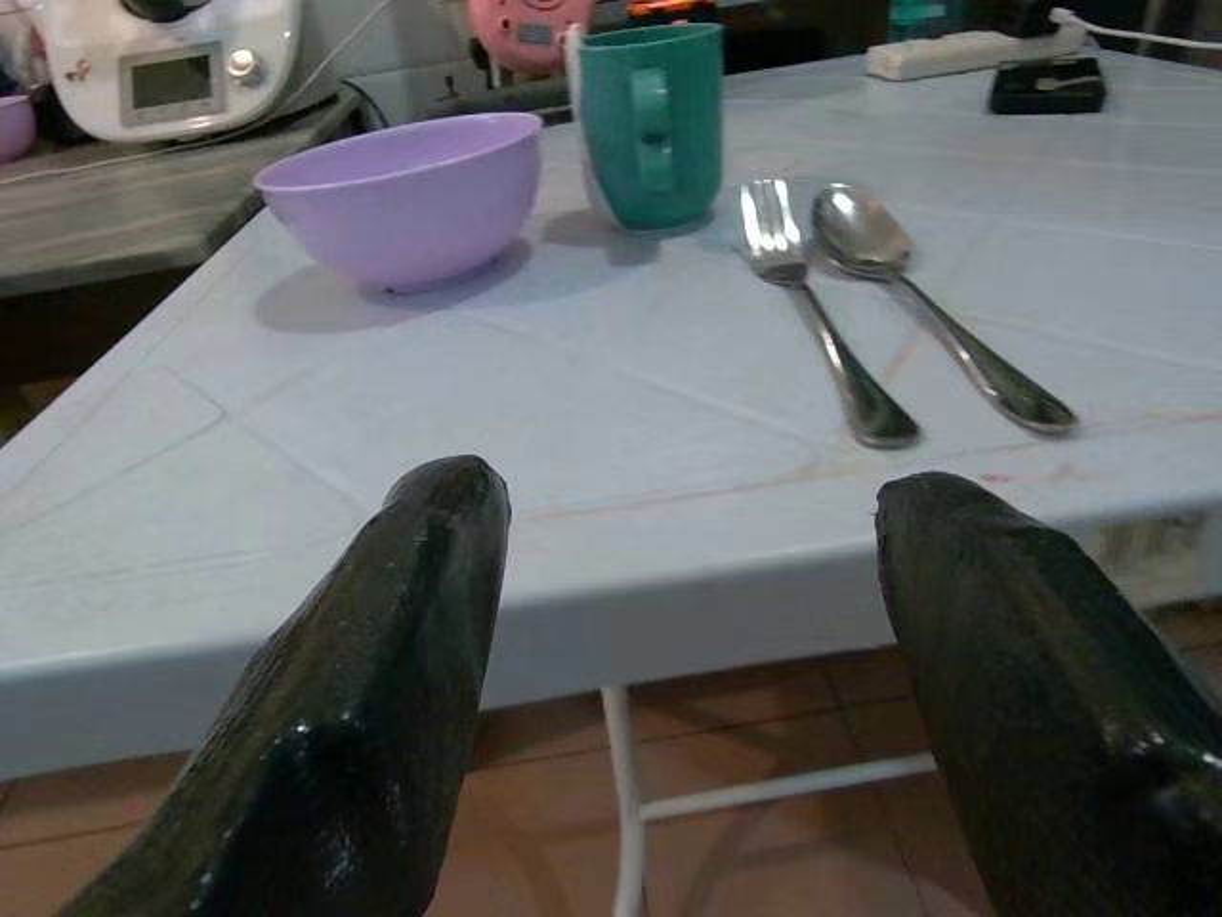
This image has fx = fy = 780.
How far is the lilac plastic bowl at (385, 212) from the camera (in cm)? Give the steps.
True span ≈ 12.0 cm
Edges: (294, 234), (539, 177)
Span in pixels = √((539 - 294)² + (234 - 177)²) = 252 px
Depth = focal length × true span / span in pixels = 780 × 12.0 / 252 = 37.1 cm
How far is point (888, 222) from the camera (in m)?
0.347
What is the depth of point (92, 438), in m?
0.310
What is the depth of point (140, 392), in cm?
34.2
